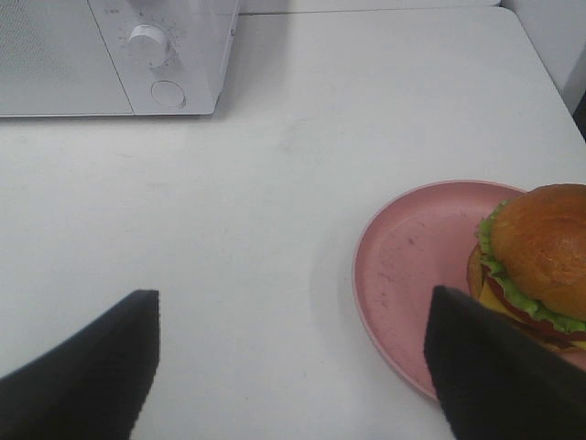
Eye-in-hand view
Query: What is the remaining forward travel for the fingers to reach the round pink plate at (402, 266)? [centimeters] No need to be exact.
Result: Roughly 24 cm.
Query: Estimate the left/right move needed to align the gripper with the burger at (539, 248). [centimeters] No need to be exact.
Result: Roughly 15 cm right for the burger at (539, 248).
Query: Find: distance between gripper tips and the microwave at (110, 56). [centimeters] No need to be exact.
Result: Approximately 43 cm.
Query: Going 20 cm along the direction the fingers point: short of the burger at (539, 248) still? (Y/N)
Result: N
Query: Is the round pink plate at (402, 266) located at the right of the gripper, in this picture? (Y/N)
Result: Y
